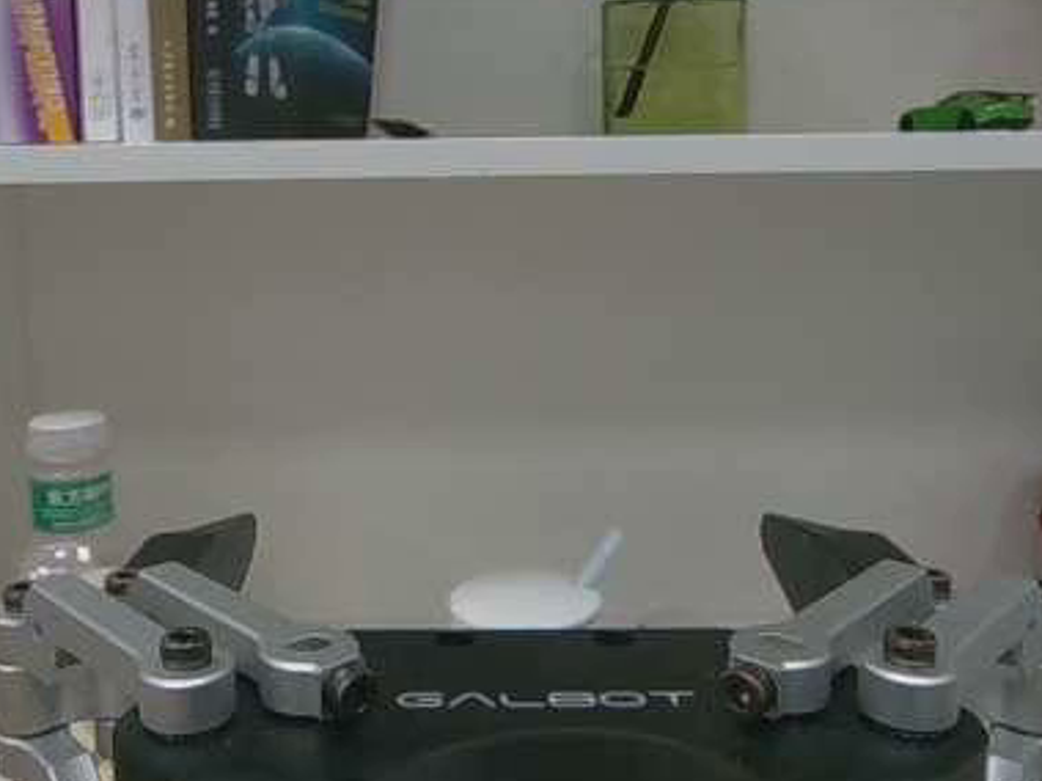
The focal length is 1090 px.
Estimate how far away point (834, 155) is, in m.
0.513
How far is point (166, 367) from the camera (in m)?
0.770
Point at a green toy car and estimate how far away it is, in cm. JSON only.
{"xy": [980, 108], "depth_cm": 59.4}
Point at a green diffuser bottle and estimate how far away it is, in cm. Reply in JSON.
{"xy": [691, 81], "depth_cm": 68.4}
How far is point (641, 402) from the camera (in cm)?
77.4
